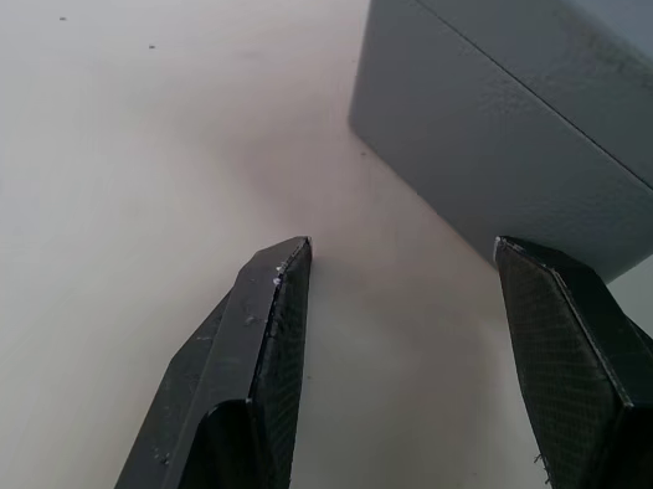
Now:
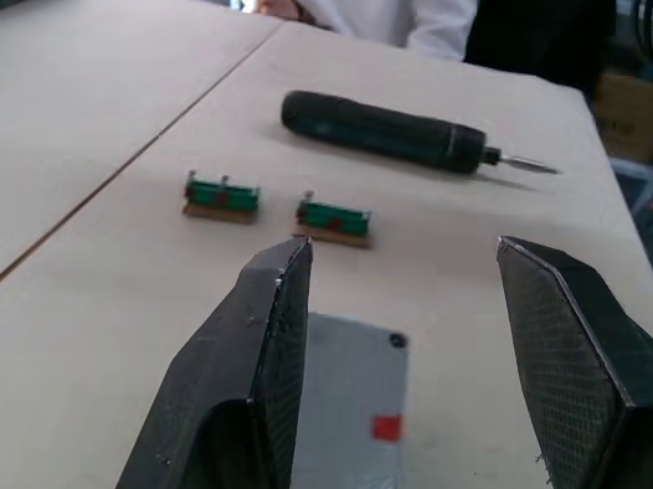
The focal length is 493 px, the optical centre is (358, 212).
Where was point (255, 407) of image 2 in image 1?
on the gripper
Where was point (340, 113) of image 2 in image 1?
out of view
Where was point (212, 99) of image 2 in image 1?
out of view
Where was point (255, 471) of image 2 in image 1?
on the gripper
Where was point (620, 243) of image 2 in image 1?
out of view
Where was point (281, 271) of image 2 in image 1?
on the gripper
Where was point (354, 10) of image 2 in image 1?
out of view
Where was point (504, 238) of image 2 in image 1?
on the gripper
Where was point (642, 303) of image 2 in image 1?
out of view
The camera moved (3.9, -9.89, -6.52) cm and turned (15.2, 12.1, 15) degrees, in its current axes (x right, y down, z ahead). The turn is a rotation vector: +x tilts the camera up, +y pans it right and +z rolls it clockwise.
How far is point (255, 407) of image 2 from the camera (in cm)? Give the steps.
Same point in image 1: it moves with the camera, so can't triangulate
Estimated depth ≈ 5.7 cm
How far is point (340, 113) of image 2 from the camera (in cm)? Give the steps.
Same point in image 1: out of view, so can't triangulate
Estimated depth ≈ 39.6 cm
